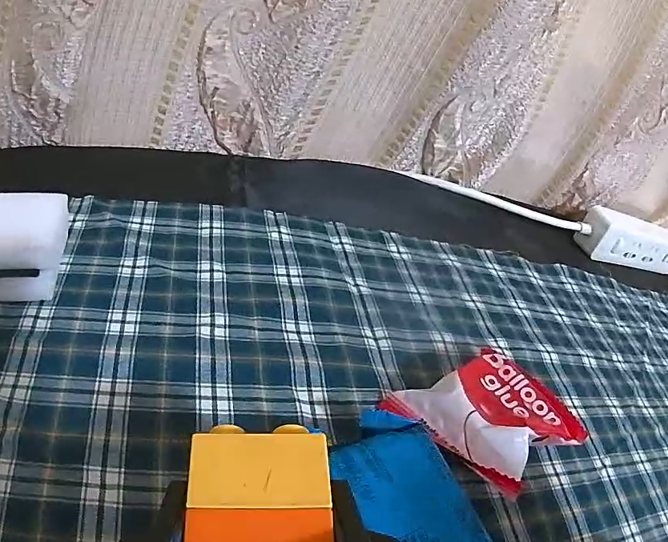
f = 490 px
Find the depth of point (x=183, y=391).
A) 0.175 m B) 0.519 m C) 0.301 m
A
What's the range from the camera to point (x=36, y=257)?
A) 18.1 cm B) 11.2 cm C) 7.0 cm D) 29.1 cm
A
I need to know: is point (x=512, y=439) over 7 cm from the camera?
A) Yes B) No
A
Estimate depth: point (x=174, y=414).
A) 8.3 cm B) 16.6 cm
B
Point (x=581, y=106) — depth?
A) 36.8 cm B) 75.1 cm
A
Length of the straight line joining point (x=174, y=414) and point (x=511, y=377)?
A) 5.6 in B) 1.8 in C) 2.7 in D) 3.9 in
A
